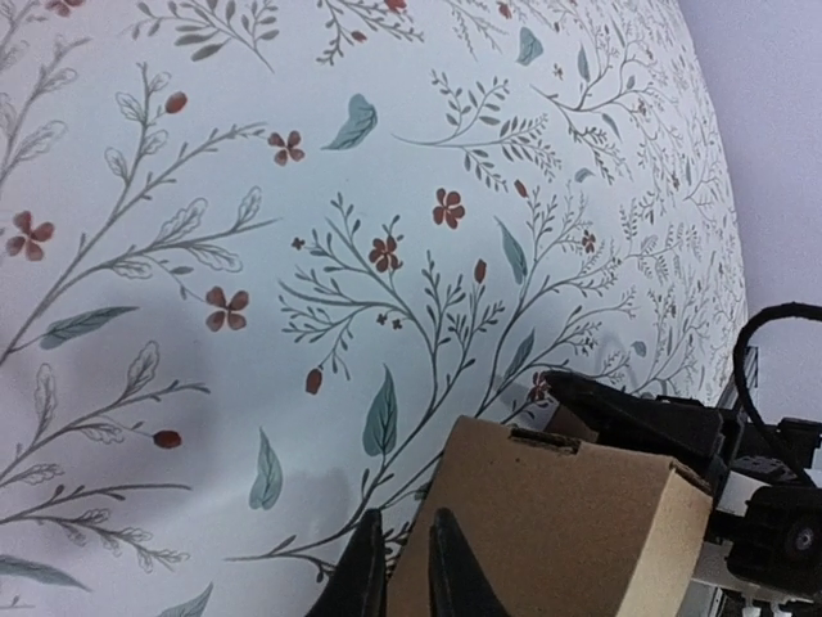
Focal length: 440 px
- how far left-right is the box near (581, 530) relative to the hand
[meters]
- right: 0.050 meters
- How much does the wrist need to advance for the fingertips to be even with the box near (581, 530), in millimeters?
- 10 millimeters
